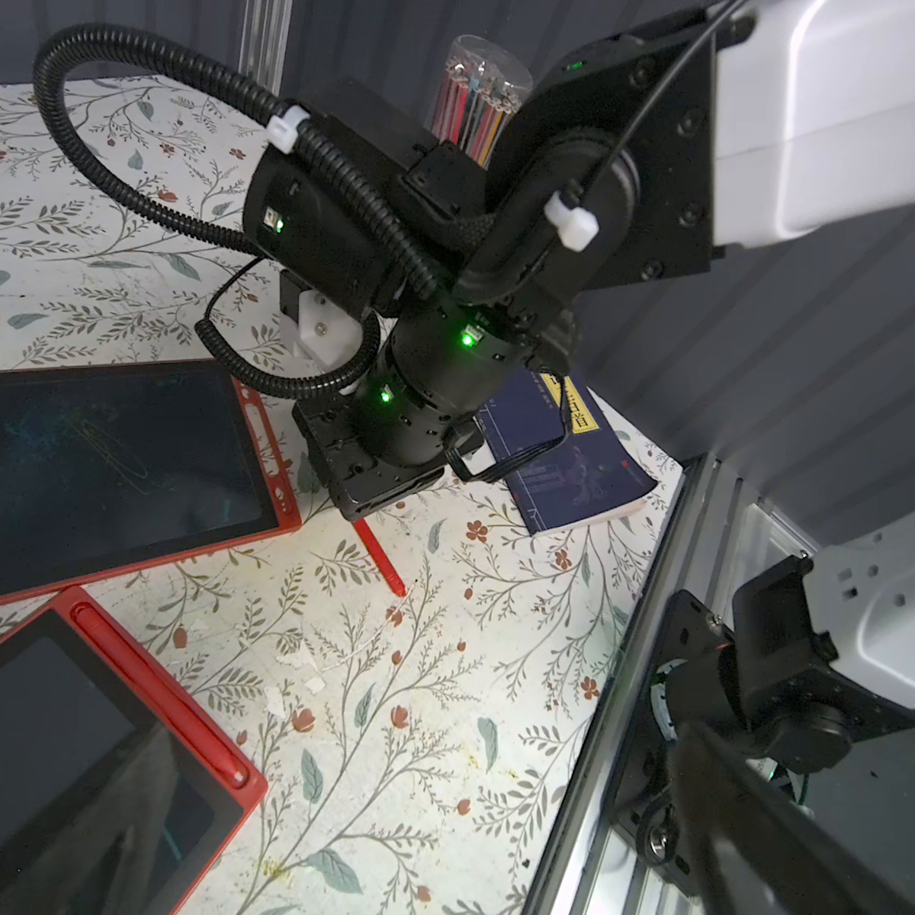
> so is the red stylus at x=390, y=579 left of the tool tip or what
yes
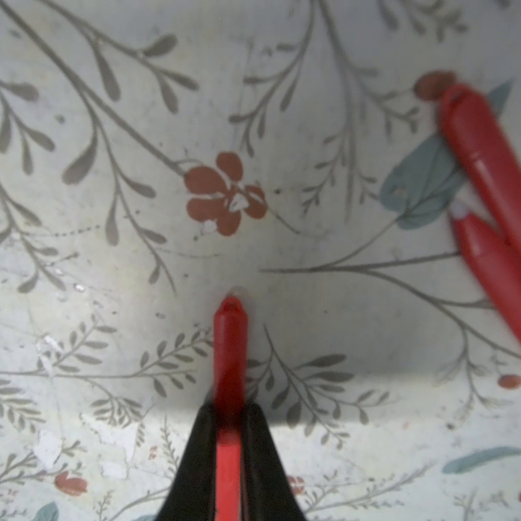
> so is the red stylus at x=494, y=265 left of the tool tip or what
no
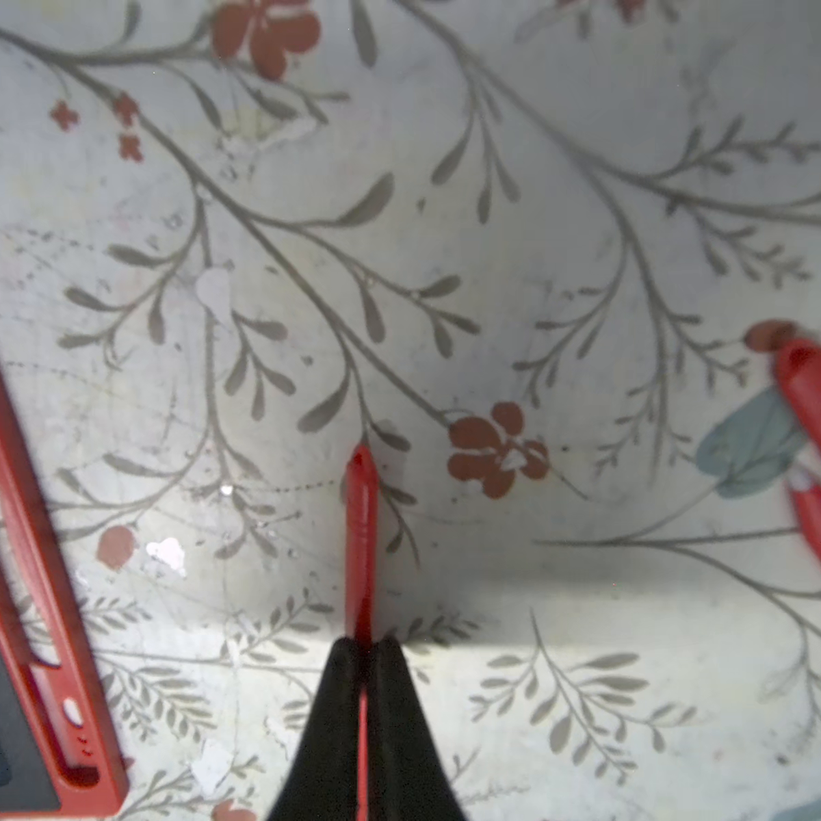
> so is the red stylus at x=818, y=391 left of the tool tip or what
no
